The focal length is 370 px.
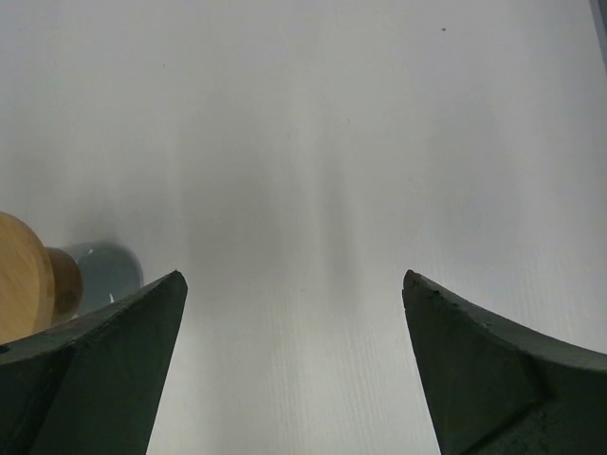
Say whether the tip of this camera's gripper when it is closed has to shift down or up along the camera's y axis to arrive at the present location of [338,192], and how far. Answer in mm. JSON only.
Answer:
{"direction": "up", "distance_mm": 56}

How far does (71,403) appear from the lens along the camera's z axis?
0.074m

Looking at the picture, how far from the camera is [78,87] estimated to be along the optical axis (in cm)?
40.3

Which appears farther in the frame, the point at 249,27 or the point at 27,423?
the point at 249,27

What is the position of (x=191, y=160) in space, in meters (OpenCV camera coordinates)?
(-0.113, -0.071, 0.374)

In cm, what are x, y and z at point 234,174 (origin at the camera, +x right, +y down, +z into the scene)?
(-6.7, -5.5, 36.5)

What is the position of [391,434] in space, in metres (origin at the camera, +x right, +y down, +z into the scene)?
(0.076, 0.176, 0.319)

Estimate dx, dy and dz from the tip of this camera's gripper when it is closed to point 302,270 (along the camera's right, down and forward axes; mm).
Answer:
(2, 17, 197)

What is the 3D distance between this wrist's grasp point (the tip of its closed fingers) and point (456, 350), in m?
0.068

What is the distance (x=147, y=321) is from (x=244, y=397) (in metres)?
0.263

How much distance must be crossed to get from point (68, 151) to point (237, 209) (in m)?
0.203

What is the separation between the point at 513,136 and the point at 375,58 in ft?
0.484

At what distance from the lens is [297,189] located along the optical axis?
0.355 meters

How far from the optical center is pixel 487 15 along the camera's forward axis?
0.347m

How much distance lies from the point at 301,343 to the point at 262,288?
2.43 inches

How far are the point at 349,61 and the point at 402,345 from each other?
0.272 metres

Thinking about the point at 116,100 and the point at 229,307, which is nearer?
the point at 229,307

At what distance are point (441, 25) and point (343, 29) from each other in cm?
9.3

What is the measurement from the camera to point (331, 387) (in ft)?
1.083

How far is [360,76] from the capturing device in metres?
0.358

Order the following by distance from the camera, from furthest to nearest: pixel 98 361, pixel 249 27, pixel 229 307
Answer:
pixel 249 27, pixel 229 307, pixel 98 361

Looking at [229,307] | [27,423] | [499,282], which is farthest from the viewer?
[229,307]

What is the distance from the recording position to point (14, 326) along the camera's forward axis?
220 mm

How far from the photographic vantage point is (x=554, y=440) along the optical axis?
65 millimetres

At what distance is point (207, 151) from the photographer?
0.372m

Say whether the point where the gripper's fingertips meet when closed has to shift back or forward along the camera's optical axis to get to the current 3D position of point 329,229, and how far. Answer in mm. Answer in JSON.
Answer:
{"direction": "forward", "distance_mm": 197}
